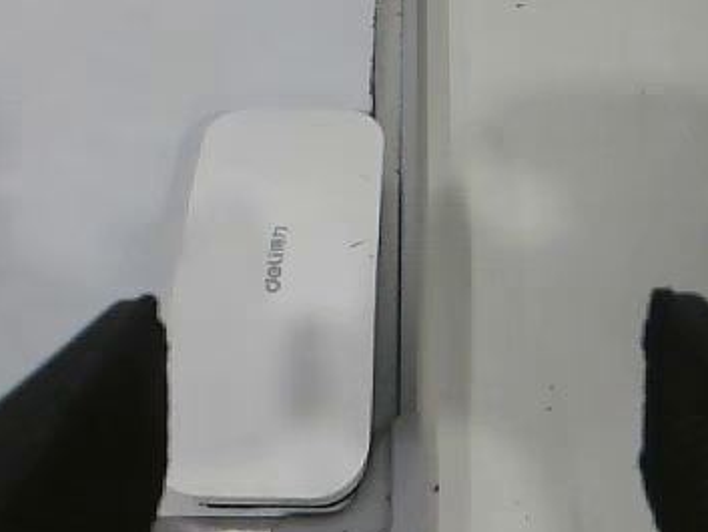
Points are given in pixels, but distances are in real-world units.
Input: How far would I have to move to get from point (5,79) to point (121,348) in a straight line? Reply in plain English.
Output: Between point (5,79) and point (121,348), the distance is 31.0 cm.
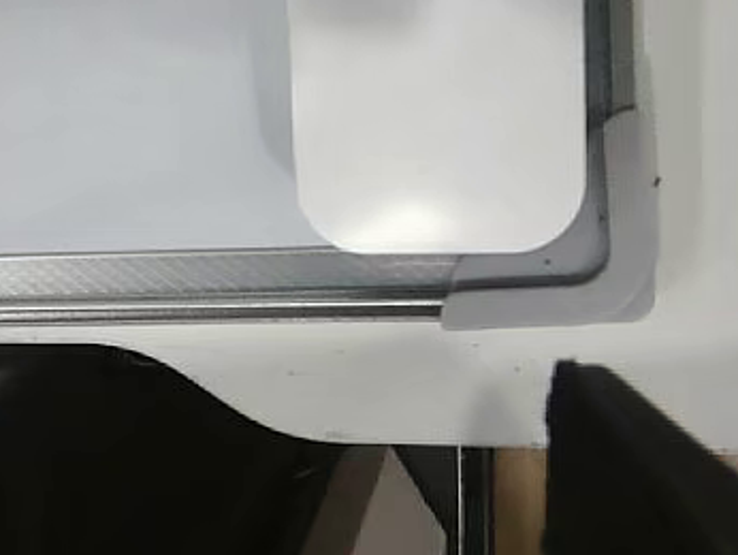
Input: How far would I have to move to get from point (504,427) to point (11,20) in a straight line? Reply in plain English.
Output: Between point (504,427) and point (11,20), the distance is 16.2 cm.
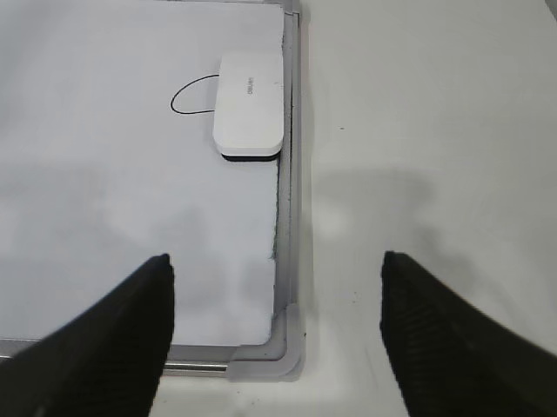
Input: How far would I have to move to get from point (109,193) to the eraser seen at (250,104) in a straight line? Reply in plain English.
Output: Between point (109,193) and the eraser seen at (250,104), the distance is 14.5 cm.
